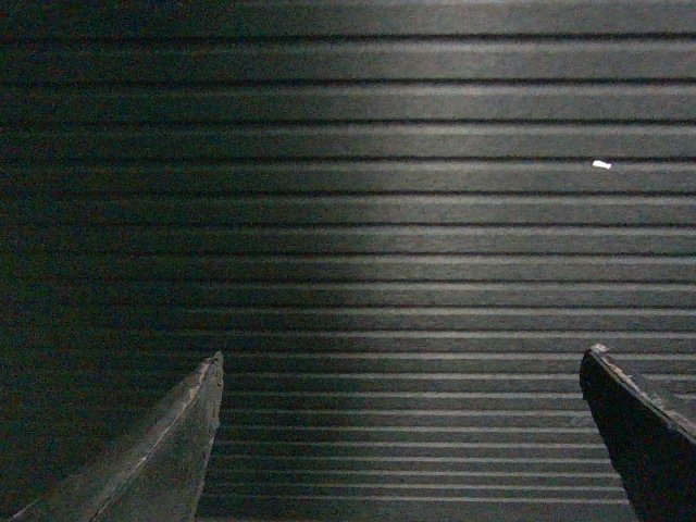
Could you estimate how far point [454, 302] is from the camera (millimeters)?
331 millimeters
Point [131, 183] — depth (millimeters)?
285 millimeters
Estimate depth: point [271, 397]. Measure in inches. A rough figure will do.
15 inches
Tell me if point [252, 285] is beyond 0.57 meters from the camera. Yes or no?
no
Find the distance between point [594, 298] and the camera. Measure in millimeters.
324 millimeters
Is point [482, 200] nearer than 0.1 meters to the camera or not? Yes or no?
no
